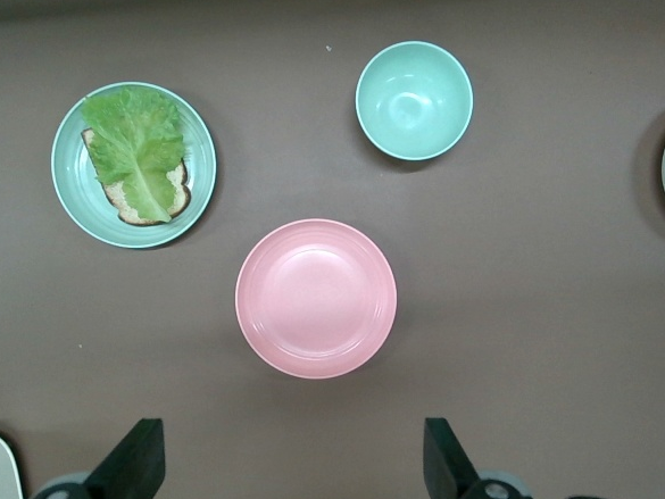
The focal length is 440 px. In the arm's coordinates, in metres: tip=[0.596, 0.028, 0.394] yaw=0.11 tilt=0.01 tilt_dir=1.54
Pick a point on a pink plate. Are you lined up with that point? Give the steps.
Pink plate: at (315, 285)
Going straight down, the gripper lands at: (315, 284)
Error right in the picture ~ 0.000 m
Error up in the picture ~ -0.002 m
Picture right, in the arm's axes = (cos(yaw), sin(yaw)) = (cos(0.11), sin(0.11)) = (0.994, 0.110)
Picture up, in the arm's axes = (-sin(yaw), cos(yaw)) = (-0.110, 0.994)
Move = error right * picture right + error up * picture up = 0.000 * (0.994, 0.110) + (-0.002) * (-0.110, 0.994) = (0.000, -0.002) m
Goal = tip + move = (0.596, 0.028) + (0.000, -0.002) = (0.596, 0.026) m
Length of the move = sqrt(0.000**2 + (-0.002)**2) = 0.002 m
Lined up (within 0.02 m)? 0.002 < 0.02, so yes
